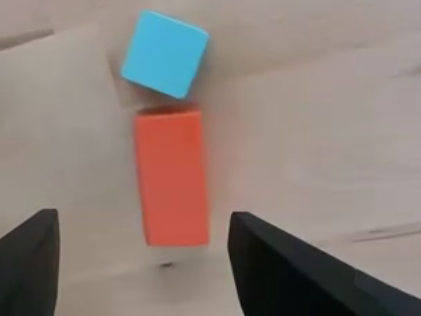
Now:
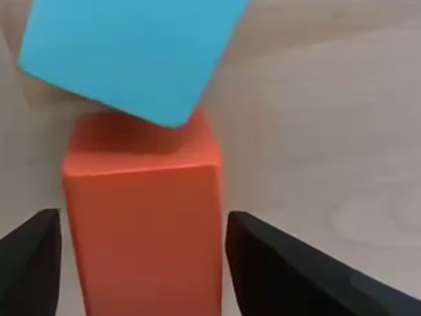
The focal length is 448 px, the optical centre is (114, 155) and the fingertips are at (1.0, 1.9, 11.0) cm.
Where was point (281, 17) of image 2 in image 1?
[238, 60]
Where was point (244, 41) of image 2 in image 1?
[220, 72]
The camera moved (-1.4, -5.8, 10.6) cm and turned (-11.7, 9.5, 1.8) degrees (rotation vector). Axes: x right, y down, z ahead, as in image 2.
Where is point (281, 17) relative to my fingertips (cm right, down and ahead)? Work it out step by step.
Same point in image 1: (238, 60)
Lens distortion: small
Without the rotation = (238, 60) rotated by (11.7, -9.5, -1.8) degrees = (162, -40)
Shift in x = 162 - 281 = -119 px
Pixels from centre = 162 - 114 = 48 px
Depth = (focal length * move right - pixels from centre * move ahead) / shift = (448 * (-1.4) - 48 * 10.6) / (-119) = (-627.2 - 508.8) / (-119) = -1136 / (-119) = 9.5 cm
Right of the camera = (x - centre x) * depth / focal length = (281 - 114) * 9.5 / 448 = 3.5 cm
Down from the camera = (y - centre y) * depth / focal length = (17 - 155) * 9.5 / 448 = -2.9 cm
From the fingertips = (right, down, depth) - fingertips = (3.5, -2.9, 9.5) - (1.0, 1.9, 11.0) = (2.5, -4.8, -1.5) cm
Between the fingers? no
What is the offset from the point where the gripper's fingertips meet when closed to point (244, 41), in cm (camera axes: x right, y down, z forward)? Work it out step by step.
Same point in image 1: (220, 72)
Lens distortion: small
Without the rotation = (220, 72) rotated by (11.7, -9.5, -1.8) degrees = (143, -27)
Shift in x = 143 - 244 = -101 px
Pixels from centre = 143 - 114 = 29 px
Depth = (focal length * move right - pixels from centre * move ahead) / shift = (448 * (-1.4) - 29 * 10.6) / (-101) = (-627.2 - 307.4) / (-101) = -934.6 / (-101) = 9.3 cm
Right of the camera = (x - centre x) * depth / focal length = (244 - 114) * 9.3 / 448 = 2.7 cm
Down from the camera = (y - centre y) * depth / focal length = (41 - 155) * 9.3 / 448 = -2.4 cm
From the fingertips = (right, down, depth) - fingertips = (2.7, -2.4, 9.3) - (1.0, 1.9, 11.0) = (1.7, -4.3, -1.7) cm
Between the fingers? no
